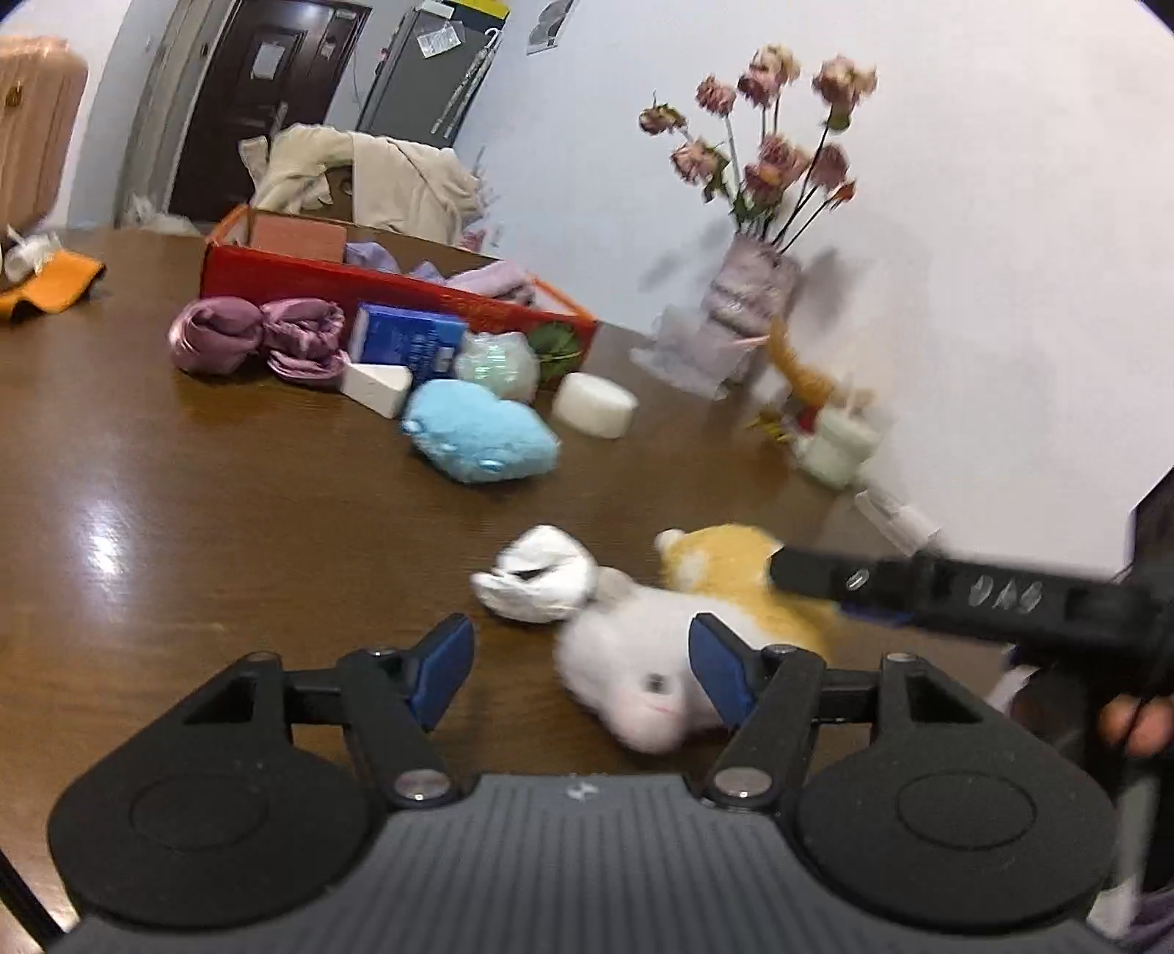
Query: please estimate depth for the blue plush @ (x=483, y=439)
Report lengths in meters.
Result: 0.289 m, roughly.
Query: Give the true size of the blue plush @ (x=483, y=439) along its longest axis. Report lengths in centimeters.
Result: About 9.1 cm, I think.
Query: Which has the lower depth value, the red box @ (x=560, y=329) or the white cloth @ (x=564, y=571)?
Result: I'd say the white cloth.
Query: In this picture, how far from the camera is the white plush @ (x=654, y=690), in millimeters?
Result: Its depth is about 160 mm.
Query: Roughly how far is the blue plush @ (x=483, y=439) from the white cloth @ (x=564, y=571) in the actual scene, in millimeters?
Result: Around 91 mm.
